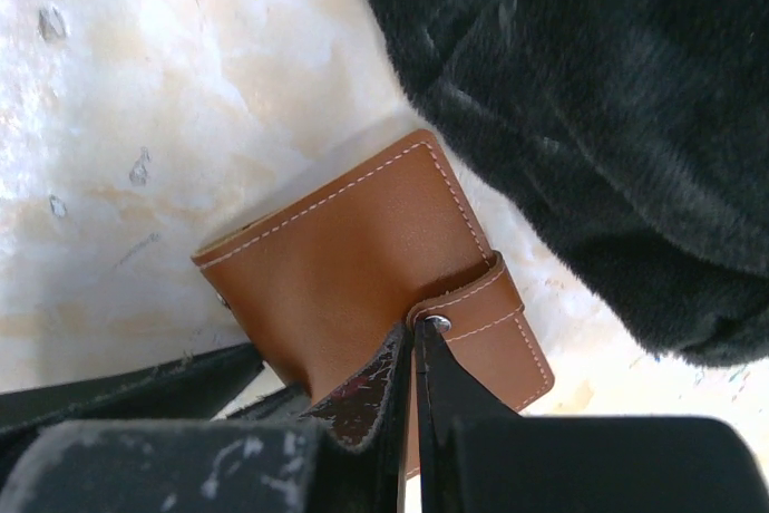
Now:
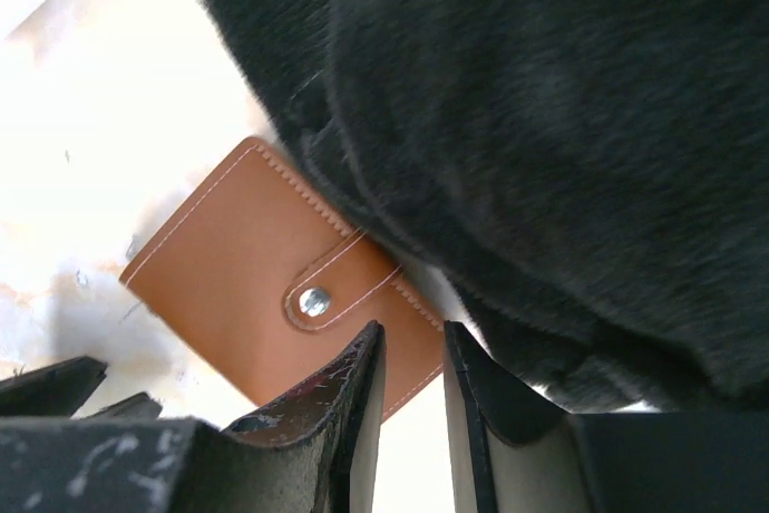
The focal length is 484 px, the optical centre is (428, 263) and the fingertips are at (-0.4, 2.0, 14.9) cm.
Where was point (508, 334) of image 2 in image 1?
[664, 288]
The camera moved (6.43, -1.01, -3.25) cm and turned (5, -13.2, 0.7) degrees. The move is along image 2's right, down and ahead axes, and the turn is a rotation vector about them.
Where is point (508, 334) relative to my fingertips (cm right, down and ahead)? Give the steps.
In image 1: (664, 288)
Lens distortion: small
Without the rotation = (664, 288) rotated by (-5, 13.2, -0.7) degrees = (826, 334)
Disparity in x = 826 - 508 = 318 px
Pixels from centre = 826 - 428 = 398 px
Depth = (focal length * move right - pixels from centre * move ahead) / disparity = (484 * 6.43 - 398 * (-3.25)) / 318 = (3112.12 - (-1293.5)) / 318 = 4405.62 / 318 = 13.9 cm
Right of the camera = (x - centre x) * depth / focal length = (508 - 428) * 13.9 / 484 = 2.3 cm
Down from the camera = (y - centre y) * depth / focal length = (334 - 263) * 13.9 / 484 = 2.0 cm
Offset = (right, down, depth) - fingertips = (2.3, 2.0, 13.9) - (-0.4, 2.0, 14.9) = (2.7, 0.0, -1.0) cm
Between the fingers? maybe
